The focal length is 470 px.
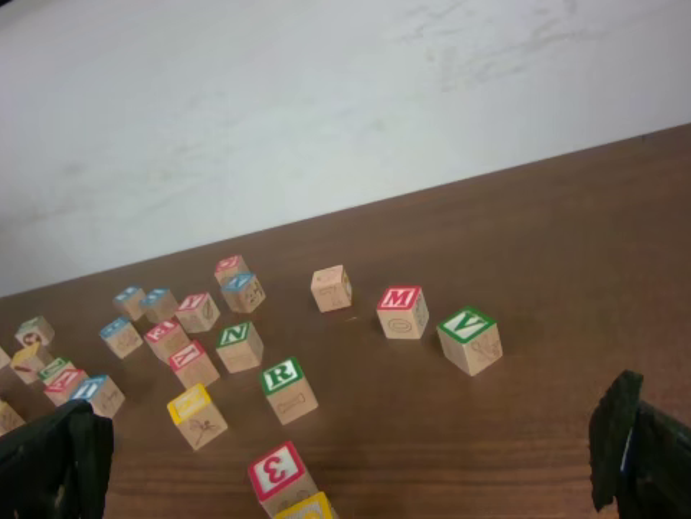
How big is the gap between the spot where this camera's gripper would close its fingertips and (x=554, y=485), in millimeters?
206

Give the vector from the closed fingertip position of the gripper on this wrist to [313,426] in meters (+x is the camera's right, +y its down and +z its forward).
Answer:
(-0.019, 0.084, 0.238)

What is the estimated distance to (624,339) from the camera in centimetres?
31.1

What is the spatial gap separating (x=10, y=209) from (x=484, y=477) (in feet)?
2.630

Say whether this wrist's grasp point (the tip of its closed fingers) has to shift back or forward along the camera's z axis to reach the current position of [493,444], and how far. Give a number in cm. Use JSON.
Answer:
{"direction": "forward", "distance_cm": 18.2}

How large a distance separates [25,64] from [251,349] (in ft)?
1.708

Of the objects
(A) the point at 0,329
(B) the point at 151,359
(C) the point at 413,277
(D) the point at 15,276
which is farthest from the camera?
(D) the point at 15,276

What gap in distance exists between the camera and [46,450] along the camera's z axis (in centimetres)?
7.2

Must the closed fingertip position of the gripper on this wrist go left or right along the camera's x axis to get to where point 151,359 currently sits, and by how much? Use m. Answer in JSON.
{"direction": "left", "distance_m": 0.200}

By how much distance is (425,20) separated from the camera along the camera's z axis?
0.515 m

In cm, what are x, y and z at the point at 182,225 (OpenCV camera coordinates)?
(-24.9, -5.1, 70.1)

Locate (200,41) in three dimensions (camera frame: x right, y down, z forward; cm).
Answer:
(-17.6, -26.5, 55.7)

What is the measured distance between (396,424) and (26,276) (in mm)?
779

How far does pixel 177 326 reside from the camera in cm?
46.3

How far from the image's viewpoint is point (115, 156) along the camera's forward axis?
0.654 metres

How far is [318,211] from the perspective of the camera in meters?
0.656

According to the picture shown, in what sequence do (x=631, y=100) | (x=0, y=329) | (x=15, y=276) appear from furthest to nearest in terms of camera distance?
(x=15, y=276)
(x=0, y=329)
(x=631, y=100)

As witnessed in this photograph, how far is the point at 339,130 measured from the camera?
59.2 cm

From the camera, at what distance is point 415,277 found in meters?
0.451

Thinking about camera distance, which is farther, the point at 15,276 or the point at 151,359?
the point at 15,276

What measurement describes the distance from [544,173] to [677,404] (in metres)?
0.336

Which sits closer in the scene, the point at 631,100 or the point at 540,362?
the point at 540,362

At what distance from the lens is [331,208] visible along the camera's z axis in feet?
2.139

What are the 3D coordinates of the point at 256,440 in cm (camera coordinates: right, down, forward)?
(-6.5, 13.2, 34.0)

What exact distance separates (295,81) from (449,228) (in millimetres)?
259

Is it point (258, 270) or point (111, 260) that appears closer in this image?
point (258, 270)

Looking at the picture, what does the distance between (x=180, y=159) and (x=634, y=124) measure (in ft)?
1.869
